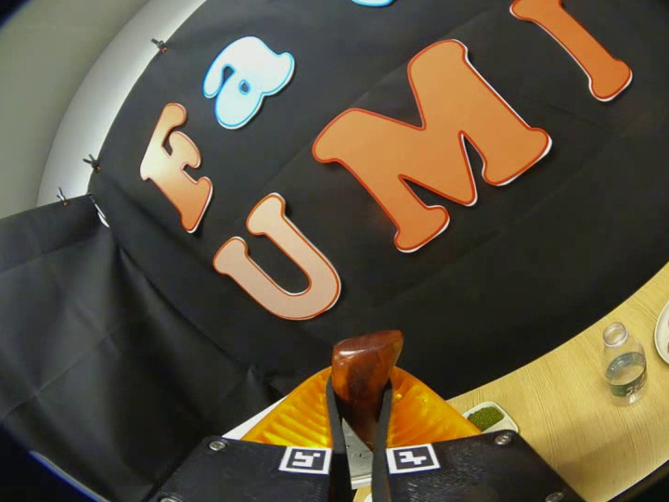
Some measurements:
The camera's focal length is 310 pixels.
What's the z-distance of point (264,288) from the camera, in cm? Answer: 70.9
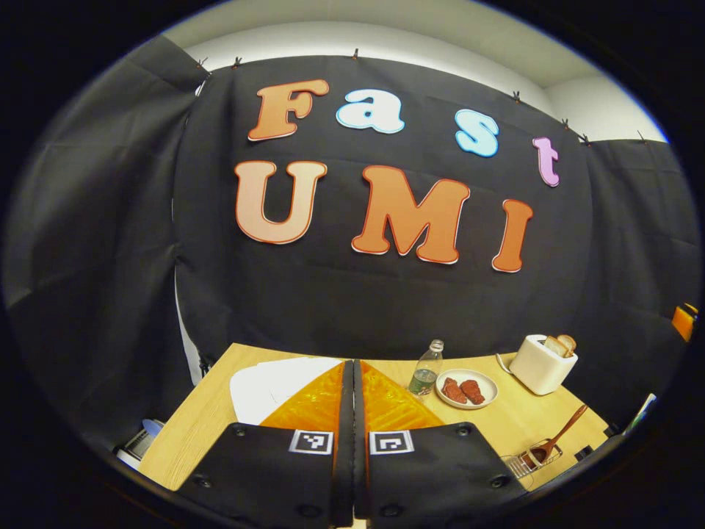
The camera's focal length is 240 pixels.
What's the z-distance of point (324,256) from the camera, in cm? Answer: 73.4
